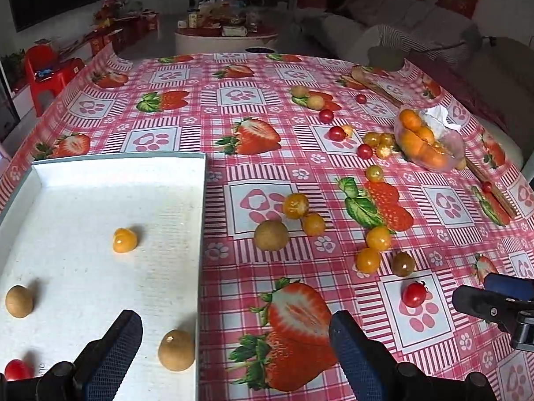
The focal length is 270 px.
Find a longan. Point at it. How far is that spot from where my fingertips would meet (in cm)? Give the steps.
Where the fingertips would meet: pixel (235, 310), depth ≈ 13.1 cm
Longan: pixel (271, 236), depth ≈ 21.1 cm
Forward = object depth − fingertip depth = 21.1 − 13.1 = 8.0 cm
Right of the fingertips ≈ 2.8 cm
Down from the fingertips ≈ -3.7 cm
Total distance = √(forward² + right² + down²) = √(8.0² + 2.8² + (-3.7)²) = 9.2 cm
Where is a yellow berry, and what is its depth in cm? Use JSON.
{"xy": [124, 240], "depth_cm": 20.7}
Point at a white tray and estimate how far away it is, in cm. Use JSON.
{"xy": [13, 220], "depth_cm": 21.1}
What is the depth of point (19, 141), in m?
1.276
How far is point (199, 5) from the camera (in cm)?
153.6
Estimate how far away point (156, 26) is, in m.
2.979
